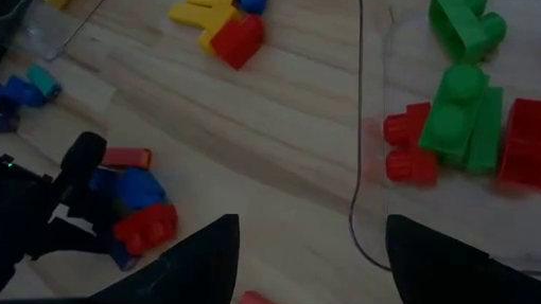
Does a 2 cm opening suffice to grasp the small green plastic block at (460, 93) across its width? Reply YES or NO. NO
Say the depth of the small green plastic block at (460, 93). approximately 24.2 cm
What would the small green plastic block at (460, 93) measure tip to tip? approximately 6.3 cm
